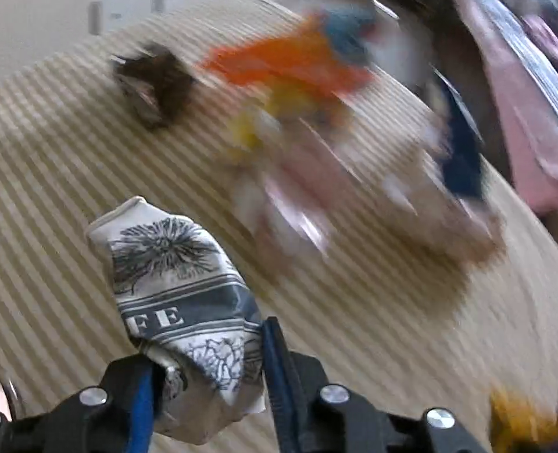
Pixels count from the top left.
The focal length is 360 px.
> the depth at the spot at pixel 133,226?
About 4.2 in
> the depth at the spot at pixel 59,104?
About 8.6 in
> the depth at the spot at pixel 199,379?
About 3.7 in
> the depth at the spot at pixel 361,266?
About 8.7 in
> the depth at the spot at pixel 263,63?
About 8.6 in
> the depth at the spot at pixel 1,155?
About 7.2 in
